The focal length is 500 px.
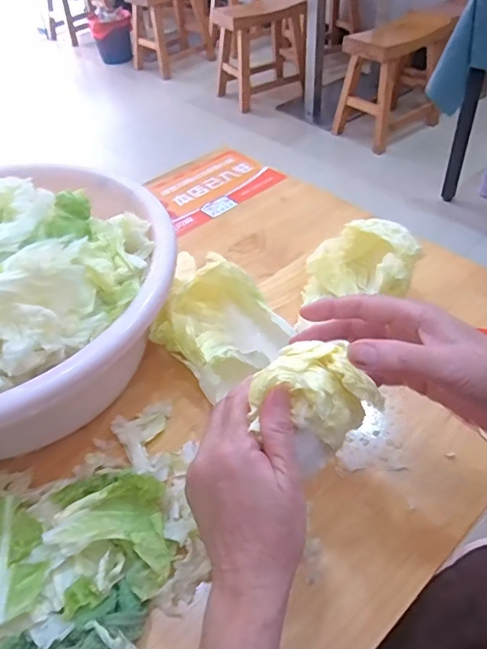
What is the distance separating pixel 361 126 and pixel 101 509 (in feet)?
7.479

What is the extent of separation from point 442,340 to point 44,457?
330 millimetres

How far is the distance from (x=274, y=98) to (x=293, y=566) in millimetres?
2689

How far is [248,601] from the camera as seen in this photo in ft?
0.913

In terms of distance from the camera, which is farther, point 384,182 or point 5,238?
point 384,182

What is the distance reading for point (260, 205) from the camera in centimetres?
68.8

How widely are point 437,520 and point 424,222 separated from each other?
168.0 cm

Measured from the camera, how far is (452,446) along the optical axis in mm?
417

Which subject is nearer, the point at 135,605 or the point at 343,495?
the point at 135,605

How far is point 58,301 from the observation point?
0.353 meters

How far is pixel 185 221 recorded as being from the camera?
66.7 cm

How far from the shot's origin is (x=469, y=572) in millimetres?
639

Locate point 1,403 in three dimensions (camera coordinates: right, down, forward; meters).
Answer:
(-0.156, 0.051, 0.323)

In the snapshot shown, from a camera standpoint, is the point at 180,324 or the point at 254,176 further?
the point at 254,176

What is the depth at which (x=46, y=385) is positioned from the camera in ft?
1.092

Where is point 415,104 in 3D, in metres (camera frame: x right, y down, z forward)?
(0.866, -1.109, 2.525)

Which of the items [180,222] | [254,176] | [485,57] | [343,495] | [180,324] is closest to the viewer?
[343,495]

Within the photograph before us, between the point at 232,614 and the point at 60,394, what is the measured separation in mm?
172

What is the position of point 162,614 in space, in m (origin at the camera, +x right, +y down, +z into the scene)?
(-0.056, 0.201, 0.347)

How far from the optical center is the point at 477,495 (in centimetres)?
39.3

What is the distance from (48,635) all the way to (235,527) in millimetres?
151

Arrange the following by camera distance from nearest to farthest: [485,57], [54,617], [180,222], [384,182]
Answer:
1. [54,617]
2. [180,222]
3. [485,57]
4. [384,182]

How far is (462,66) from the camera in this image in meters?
1.556
